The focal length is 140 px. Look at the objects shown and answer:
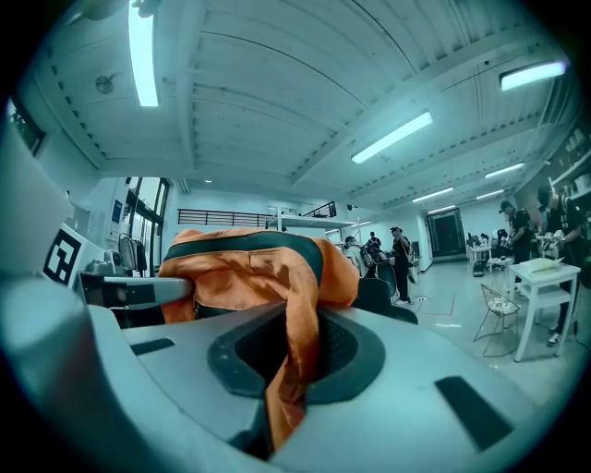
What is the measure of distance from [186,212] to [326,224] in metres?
7.850

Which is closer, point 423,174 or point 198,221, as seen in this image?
point 423,174

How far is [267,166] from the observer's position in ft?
7.929

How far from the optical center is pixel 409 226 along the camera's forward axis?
13.166ft

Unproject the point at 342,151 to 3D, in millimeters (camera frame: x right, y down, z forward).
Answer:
(698, -1341, 2074)

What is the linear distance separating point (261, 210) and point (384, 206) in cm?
649.3

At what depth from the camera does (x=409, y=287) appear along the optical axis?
2279mm

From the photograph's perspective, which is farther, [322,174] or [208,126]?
[322,174]

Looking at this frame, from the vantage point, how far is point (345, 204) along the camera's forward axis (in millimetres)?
3623

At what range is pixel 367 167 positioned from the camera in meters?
2.529

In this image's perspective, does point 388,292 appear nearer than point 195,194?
Yes

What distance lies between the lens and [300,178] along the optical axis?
8.455 feet

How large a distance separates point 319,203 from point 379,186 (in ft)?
15.861

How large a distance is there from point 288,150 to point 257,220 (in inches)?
254.03

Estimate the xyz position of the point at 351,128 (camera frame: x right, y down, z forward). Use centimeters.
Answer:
(61.4, -123.4, 139.1)

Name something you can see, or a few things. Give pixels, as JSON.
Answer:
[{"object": "bag", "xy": [240, 273]}]

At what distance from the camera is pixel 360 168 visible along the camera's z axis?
8.465 feet

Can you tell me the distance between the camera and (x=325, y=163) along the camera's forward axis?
242.6cm
